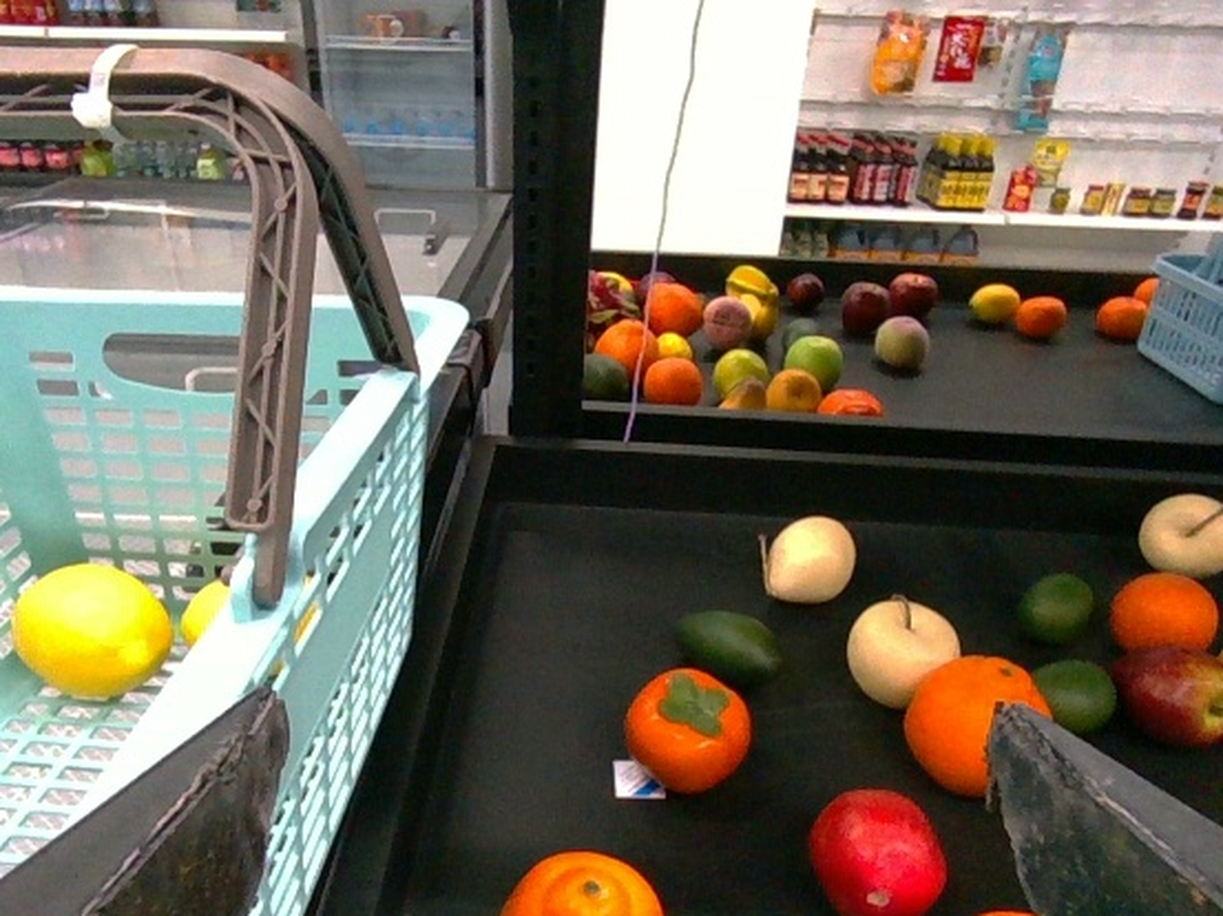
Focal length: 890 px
**Which is nearer the left edge of the frame, the persimmon or the lemon?
a: the persimmon
b: the lemon**
b: the lemon

**If a robot that mixes up left and right were told to grab the one on the right in this view, which of the red pomegranate or the lemon would it grab?
a: the red pomegranate
b: the lemon**
b: the lemon

**Which of the lemon or the red pomegranate would a wiper moving upward from the image's bottom border reach sooner?
a: the lemon
b: the red pomegranate**
b: the red pomegranate

**From the camera's view, which side of the red pomegranate should I push, left or right, to slide it away from the persimmon?
a: right
b: left**
b: left

